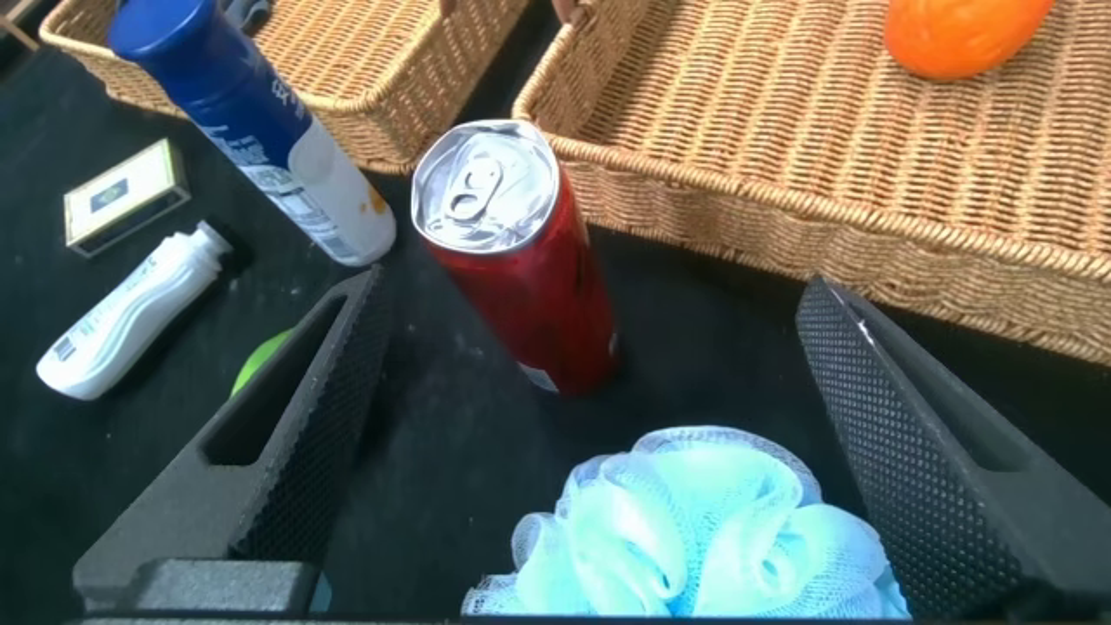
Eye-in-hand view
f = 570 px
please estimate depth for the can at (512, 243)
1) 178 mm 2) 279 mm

1

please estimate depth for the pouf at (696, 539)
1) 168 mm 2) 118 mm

1

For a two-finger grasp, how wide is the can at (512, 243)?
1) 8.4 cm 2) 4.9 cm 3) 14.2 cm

2

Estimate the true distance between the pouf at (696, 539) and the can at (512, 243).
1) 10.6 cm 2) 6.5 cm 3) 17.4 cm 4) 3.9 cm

1

